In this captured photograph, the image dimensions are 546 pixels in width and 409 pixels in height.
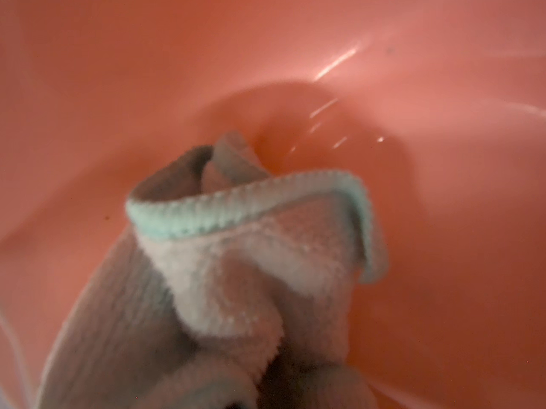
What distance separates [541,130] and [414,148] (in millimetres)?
23

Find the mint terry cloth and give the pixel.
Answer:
(241, 280)

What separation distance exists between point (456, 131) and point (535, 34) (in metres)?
0.021

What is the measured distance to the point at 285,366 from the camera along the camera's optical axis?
0.077 m

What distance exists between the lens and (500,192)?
71 mm

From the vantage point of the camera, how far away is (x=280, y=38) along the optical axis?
6.7 centimetres

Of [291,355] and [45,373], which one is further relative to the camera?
[291,355]

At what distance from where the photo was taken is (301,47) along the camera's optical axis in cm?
6.8

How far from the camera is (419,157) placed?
7.3 cm

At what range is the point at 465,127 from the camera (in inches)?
2.69

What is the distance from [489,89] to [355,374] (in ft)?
0.238

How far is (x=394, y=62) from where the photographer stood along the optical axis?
0.068m

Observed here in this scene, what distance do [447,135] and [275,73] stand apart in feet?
0.141

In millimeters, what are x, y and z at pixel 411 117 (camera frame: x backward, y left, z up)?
(-71, -33, 20)

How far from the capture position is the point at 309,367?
0.262ft

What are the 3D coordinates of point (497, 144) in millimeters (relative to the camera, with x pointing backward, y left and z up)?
(-68, -49, 13)
